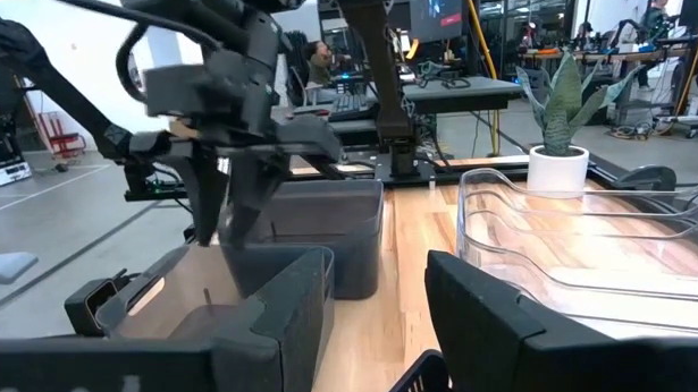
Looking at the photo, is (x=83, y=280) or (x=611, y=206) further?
(x=83, y=280)

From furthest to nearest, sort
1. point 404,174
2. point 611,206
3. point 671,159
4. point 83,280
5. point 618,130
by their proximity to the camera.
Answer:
point 618,130, point 671,159, point 83,280, point 404,174, point 611,206

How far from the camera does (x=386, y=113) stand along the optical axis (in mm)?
703

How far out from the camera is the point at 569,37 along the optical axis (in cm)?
457.0

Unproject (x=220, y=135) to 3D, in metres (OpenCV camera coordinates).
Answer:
(-0.101, -0.048, 0.287)

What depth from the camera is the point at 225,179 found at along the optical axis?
0.32m

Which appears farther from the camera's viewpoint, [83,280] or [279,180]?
[83,280]

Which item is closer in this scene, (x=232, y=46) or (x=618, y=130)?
(x=232, y=46)

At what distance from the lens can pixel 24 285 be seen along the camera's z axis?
2.29 metres

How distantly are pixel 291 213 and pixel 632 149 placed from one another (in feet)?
13.73

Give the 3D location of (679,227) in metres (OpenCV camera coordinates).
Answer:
(0.467, 0.044, 0.520)

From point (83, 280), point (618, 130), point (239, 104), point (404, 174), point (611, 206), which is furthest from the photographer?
point (618, 130)

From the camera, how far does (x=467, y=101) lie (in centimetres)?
110.1

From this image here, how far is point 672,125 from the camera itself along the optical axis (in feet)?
12.58

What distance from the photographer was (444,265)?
9.2cm

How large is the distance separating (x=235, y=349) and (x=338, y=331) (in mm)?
376

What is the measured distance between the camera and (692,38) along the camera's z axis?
357.6cm

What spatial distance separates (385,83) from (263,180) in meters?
0.42

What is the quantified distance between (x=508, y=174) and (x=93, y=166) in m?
5.74

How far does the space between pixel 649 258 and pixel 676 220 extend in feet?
0.39

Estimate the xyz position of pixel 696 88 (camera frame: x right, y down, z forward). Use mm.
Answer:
(3506, -1082, 3730)

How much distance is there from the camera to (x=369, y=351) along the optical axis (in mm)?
361

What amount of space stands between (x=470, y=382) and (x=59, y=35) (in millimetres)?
5803
